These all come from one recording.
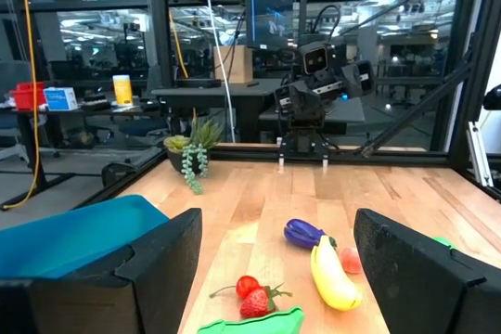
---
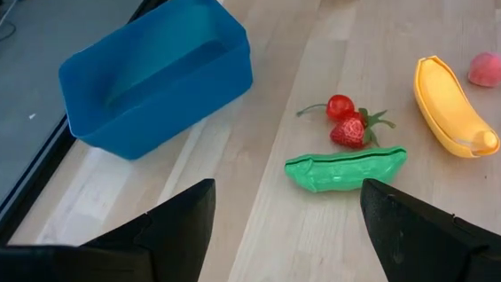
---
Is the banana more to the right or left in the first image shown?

right

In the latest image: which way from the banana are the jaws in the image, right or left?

left

